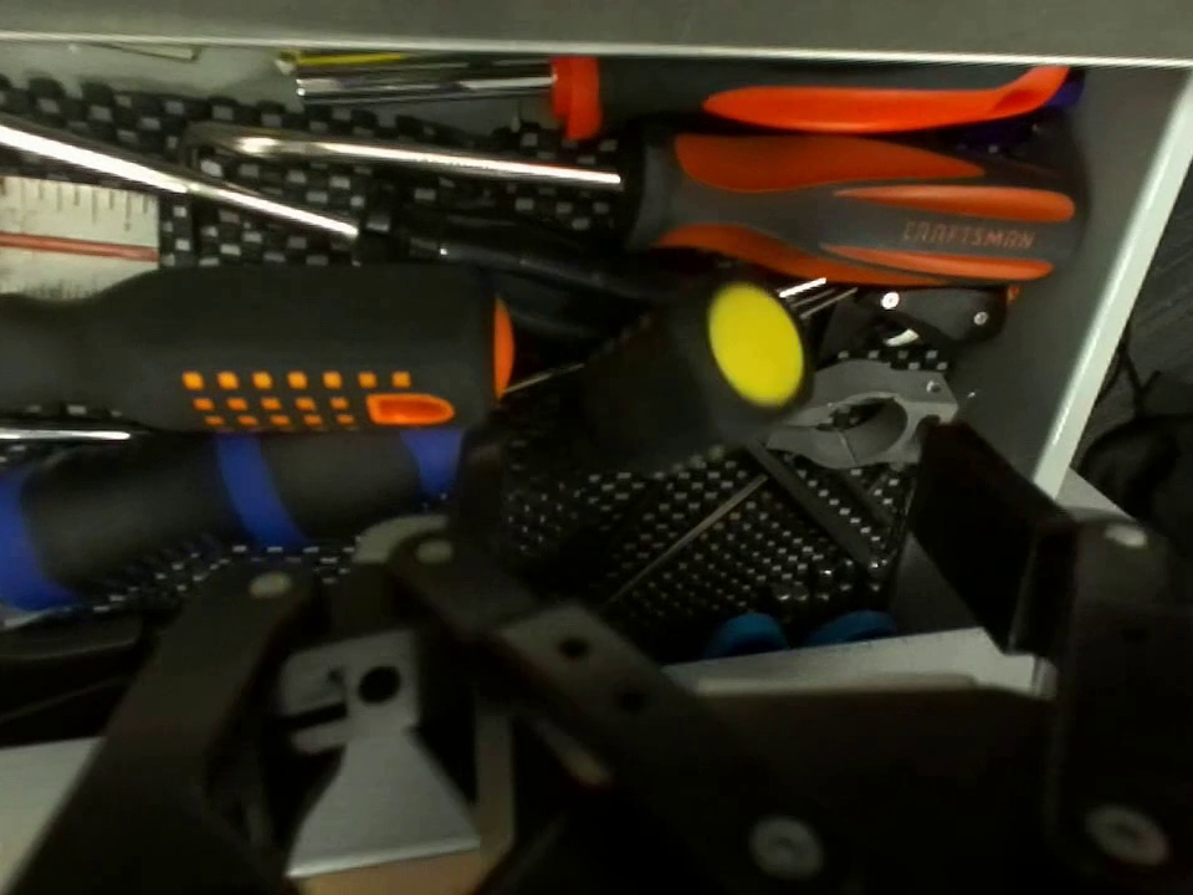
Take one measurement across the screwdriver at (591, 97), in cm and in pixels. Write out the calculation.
True span ≈ 15.5 cm
Opposite edges: (298, 93), (1042, 104)
Span in pixels = √((1042 − 298)² + (104 − 93)²) = 744 px
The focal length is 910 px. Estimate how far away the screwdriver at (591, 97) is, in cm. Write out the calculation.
Distance from the camera = focal length × true span / span in pixels = 910 × 15.5 / 744 = 19.0 cm
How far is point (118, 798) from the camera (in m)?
0.08
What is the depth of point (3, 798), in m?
0.17
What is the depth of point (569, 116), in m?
0.18
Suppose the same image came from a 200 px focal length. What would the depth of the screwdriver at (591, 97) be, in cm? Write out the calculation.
Distance from the camera = focal length × true span / span in pixels = 200 × 15.5 / 744 = 4.2 cm
